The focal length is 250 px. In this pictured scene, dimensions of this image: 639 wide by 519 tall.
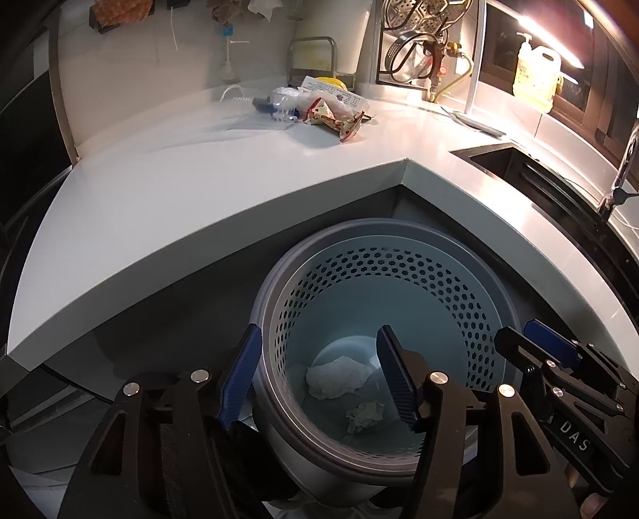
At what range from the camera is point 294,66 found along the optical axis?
546 millimetres

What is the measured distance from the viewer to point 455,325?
0.285 meters

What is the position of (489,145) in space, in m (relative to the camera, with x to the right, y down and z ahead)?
(0.345, -0.249, 0.364)

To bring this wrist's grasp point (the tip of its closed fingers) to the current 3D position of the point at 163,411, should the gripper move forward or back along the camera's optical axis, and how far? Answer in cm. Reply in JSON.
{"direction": "back", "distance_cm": 7.3}

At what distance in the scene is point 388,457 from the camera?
0.504 ft

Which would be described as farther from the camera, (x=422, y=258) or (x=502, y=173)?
(x=502, y=173)

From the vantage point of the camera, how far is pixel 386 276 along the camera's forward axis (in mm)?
328

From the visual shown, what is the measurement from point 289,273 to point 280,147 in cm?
14.4

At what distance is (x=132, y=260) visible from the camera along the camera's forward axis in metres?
0.137

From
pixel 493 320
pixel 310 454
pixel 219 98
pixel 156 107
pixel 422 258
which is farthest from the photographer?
pixel 219 98

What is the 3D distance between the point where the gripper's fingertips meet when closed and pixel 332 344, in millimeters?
307

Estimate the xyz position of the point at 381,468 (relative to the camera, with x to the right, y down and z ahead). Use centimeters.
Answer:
(4.3, 14.1, 12.4)

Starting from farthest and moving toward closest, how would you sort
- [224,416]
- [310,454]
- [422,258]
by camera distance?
[422,258] > [310,454] > [224,416]

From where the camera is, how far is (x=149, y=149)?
0.285 metres

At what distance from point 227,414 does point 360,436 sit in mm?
346

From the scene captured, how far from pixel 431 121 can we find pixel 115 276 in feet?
1.837

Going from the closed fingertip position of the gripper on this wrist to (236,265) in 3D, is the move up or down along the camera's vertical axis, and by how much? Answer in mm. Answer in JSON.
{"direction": "up", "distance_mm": 36}

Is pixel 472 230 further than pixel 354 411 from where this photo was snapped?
No

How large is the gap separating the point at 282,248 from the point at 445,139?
324 mm

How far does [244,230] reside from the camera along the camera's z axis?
186 millimetres

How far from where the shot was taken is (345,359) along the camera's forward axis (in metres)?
0.408

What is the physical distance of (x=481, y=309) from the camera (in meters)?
0.239

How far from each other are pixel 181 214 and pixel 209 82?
59.1cm

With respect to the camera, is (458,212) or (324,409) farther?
(324,409)

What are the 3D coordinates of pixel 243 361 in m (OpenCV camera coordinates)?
(-0.030, 0.037, 0.089)

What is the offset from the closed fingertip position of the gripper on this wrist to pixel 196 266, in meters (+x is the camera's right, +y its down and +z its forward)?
(-0.097, -0.036, 0.046)

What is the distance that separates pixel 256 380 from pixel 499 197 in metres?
0.303
